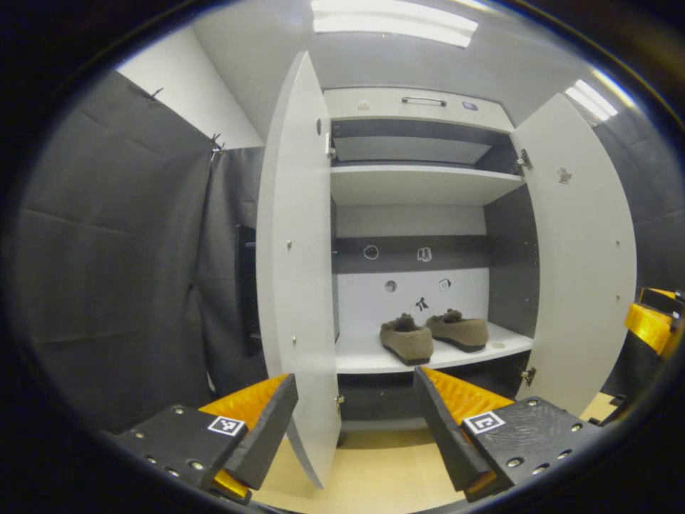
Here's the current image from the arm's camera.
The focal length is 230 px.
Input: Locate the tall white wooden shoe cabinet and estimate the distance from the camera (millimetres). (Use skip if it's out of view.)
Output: (418, 185), 557 millimeters
